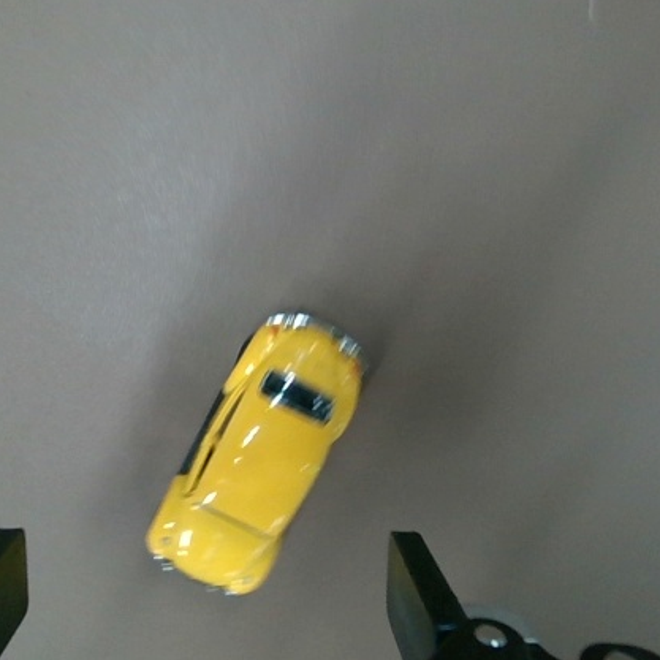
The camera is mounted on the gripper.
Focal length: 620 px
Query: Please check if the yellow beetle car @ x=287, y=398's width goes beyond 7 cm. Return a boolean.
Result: false
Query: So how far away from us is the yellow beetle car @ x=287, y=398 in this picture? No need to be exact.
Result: 21 cm
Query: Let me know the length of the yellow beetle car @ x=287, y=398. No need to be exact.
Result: 10 cm
